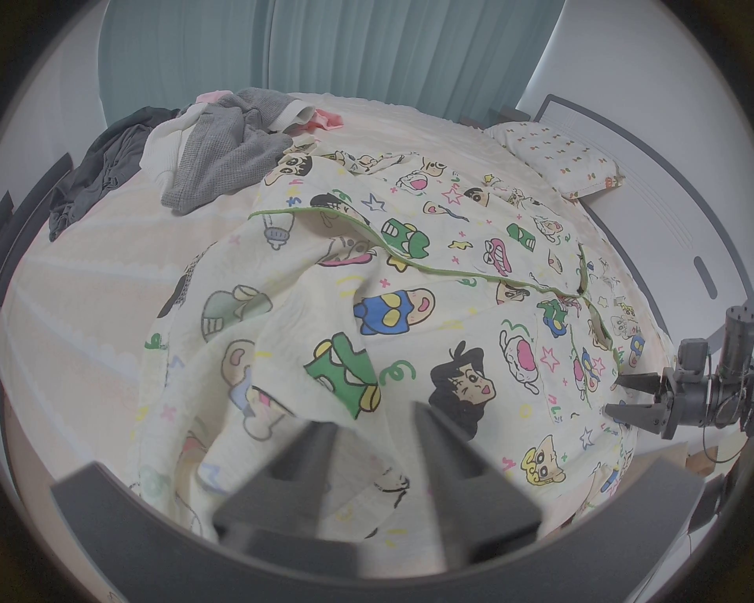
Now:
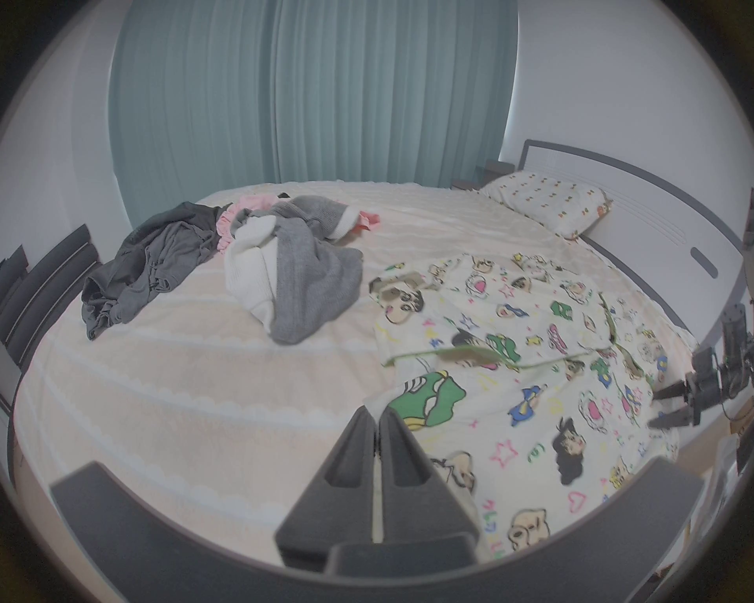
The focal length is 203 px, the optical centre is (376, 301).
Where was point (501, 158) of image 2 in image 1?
[518, 107]
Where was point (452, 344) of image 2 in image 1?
[311, 204]
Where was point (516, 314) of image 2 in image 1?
[451, 215]
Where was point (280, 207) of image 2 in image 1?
[224, 99]
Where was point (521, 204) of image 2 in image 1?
[524, 151]
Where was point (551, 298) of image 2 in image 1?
[512, 220]
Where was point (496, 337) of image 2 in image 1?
[403, 226]
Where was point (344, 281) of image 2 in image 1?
[252, 158]
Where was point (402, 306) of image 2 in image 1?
[282, 169]
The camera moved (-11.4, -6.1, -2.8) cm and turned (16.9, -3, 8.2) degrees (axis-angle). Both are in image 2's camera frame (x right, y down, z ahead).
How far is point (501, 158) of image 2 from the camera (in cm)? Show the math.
Match in image 1: (518, 107)
Lens distortion: too large to triangulate
Estimated depth ≈ 123.1 cm
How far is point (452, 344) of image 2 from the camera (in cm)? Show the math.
Match in image 1: (311, 204)
Lens distortion: too large to triangulate
Estimated depth ≈ 17.6 cm
